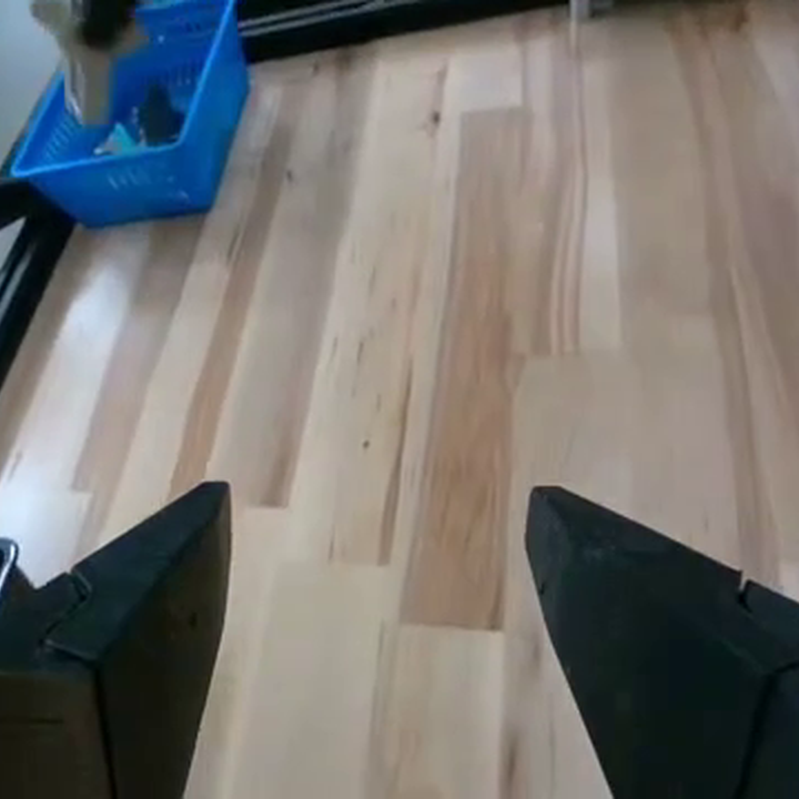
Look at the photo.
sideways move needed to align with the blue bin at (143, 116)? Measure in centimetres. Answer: left 11.8 cm
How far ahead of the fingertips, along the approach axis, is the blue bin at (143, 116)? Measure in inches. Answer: 14.7 in
